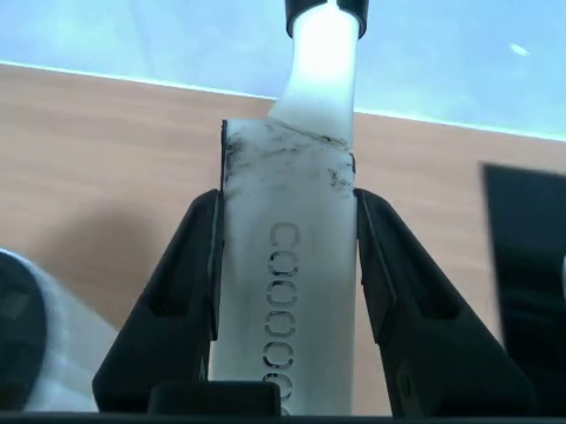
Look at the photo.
1. Give me the depth of the spot at (117, 216). No need to be exact. Tell me briefly.
49 centimetres.
2. Need the farther of the spot at (376, 22) and the spot at (280, 222) from the camera. Answer in a sentence.
It's the spot at (376, 22).
3. Tell me the distance from the viewpoint to the spot at (231, 48). No need to be exact. Answer in a sentence.
The spot at (231, 48) sits about 51 centimetres away.
4. Let me check the distance from the spot at (454, 125) to the spot at (526, 67). No need to be exact. Tell me briefly.
~11 centimetres
5. I need to know if the spot at (526, 67) is closer than 70 centimetres to the camera. True or false?
True.
6. What's the distance to the spot at (249, 264) from the camera position? No need to be exact. Tell me briefly.
About 11 centimetres.
7. what's the real distance the spot at (231, 48) to the spot at (280, 222)
No need to be exact. Tell me briefly.
Estimated: 46 centimetres.
8. Work out how far the spot at (454, 125) is from the camera's viewpoint. No need to be exact. Tell me briefly.
Somewhere near 55 centimetres.
